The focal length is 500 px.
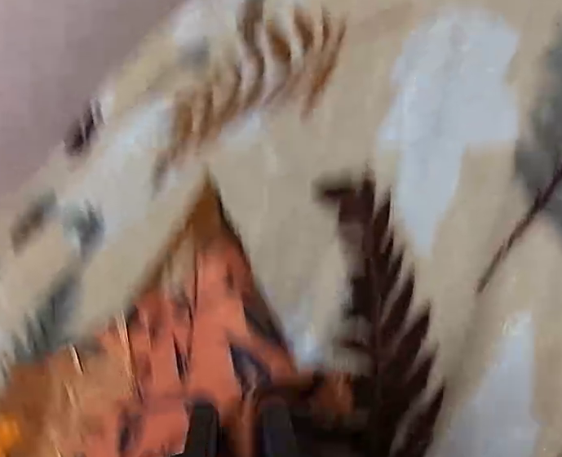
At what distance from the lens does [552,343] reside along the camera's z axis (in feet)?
0.504

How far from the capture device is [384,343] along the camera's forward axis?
192 millimetres

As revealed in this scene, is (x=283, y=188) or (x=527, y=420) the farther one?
(x=283, y=188)

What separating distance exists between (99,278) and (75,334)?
1.61 inches

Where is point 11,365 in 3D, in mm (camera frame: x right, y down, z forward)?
(-193, 96, 315)

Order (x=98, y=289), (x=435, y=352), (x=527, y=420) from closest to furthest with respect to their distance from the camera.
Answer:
(x=527, y=420)
(x=435, y=352)
(x=98, y=289)

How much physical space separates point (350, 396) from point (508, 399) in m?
0.063

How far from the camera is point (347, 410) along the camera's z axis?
0.606 feet

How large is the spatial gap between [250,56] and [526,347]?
273 mm

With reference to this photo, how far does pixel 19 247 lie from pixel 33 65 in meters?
0.169

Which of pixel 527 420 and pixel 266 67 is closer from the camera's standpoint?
pixel 527 420

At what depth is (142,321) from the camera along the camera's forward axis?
0.262m

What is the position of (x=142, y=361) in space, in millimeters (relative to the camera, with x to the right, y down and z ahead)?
(-71, 68, 246)

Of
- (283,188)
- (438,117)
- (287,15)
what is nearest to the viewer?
(438,117)

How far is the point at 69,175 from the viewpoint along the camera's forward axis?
409 mm

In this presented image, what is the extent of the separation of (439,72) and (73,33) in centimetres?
32.0

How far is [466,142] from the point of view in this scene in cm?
21.8

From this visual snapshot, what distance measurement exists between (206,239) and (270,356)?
0.107m

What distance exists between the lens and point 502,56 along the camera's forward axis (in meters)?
0.232

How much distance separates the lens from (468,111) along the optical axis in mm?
226

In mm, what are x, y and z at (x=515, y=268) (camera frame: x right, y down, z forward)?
(90, 13, 177)

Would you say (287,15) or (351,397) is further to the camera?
(287,15)

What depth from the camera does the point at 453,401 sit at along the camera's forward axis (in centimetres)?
16.4
